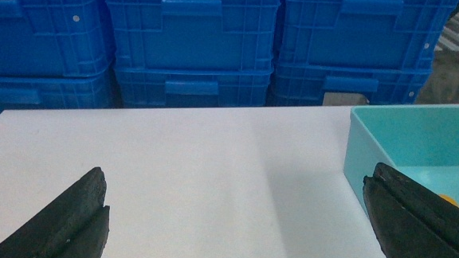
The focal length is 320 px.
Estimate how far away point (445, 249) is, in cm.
7.2
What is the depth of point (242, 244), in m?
0.36
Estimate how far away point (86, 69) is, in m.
0.58
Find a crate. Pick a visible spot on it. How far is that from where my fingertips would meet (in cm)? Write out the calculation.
Where the fingertips would meet: at (239, 172), depth: about 10.0 cm
Crate: at (209, 27), depth: about 57.6 cm
Forward = object depth - fingertip depth = 57.6 - 10.0 = 47.6 cm
Right of the fingertips: about -1.1 cm
Down from the fingertips: about -15.3 cm
Total distance = sqrt(forward^2 + right^2 + down^2) = sqrt(47.6^2 + (-1.1)^2 + (-15.3)^2) = 50.0 cm
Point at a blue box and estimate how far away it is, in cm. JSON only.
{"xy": [332, 25], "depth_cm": 60.9}
